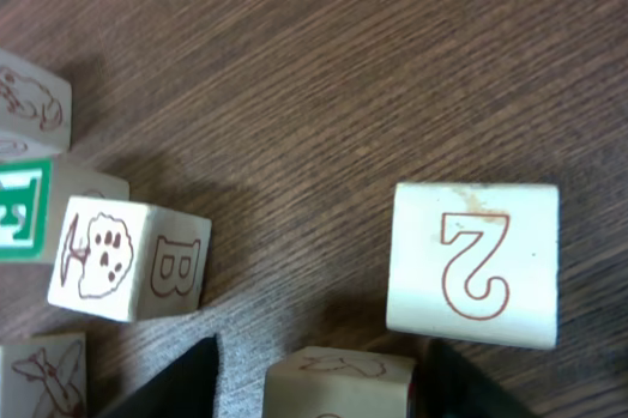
which direction does the green-faced cube at pixel (x=28, y=187) need to be dragged to reach the larger-looking cube at pixel (x=475, y=232), right or left?
1) left
2) right
Answer: 2)
Would getting the green-faced cube at pixel (x=28, y=187) to the larger-looking cube at pixel (x=475, y=232) involve moving it closer to the camera or farther from the camera?
1) farther
2) closer
Answer: 2)
At a 1.3 cm opening, is the larger-looking cube at pixel (x=475, y=232) narrow enough for the gripper fingers?
1) No
2) Yes
Answer: 1)
